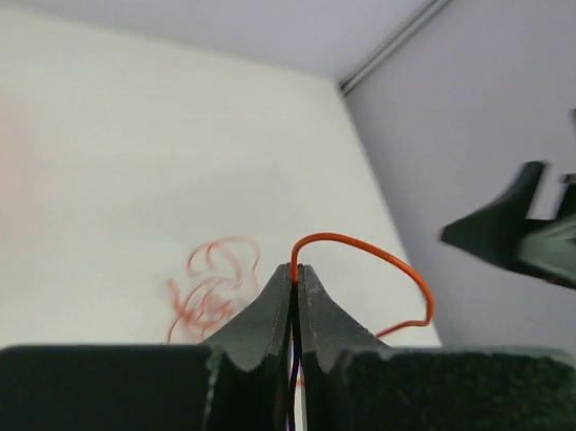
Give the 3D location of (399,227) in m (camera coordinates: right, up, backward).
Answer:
(0.265, -0.028, -0.974)

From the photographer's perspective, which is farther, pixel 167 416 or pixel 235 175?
pixel 235 175

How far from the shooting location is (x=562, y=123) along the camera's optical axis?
0.708 meters

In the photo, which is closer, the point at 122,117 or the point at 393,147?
the point at 122,117

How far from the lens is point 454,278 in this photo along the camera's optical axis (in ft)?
2.870

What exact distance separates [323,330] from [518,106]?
0.832m

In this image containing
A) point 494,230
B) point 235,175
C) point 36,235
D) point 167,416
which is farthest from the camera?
point 235,175

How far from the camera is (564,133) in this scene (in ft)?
2.315

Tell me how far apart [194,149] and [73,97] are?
0.182m

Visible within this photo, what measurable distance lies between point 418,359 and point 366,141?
1.037 meters

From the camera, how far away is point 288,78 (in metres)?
0.904

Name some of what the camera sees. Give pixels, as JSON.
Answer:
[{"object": "wire", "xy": [374, 250]}]

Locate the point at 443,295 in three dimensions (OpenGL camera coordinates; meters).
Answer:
(0.345, -0.177, -0.898)

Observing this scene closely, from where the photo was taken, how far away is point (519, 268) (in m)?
0.332

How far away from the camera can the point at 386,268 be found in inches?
32.73

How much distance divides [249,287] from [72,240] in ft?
0.809

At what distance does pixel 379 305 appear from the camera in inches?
30.44

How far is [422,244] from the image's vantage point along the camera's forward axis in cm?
93.0
